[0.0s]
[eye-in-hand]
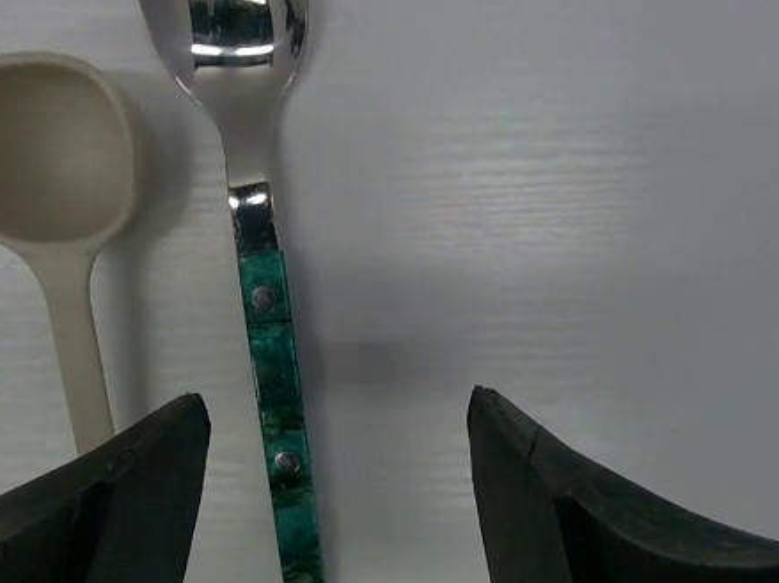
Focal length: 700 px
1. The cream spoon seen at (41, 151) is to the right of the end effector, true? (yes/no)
no
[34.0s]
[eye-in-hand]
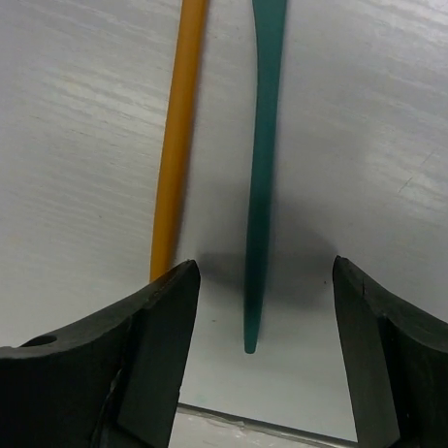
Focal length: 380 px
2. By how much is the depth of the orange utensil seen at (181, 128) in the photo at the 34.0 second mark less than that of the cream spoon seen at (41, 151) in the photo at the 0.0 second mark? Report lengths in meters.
0.045 meters
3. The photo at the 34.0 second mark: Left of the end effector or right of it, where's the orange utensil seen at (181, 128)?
left
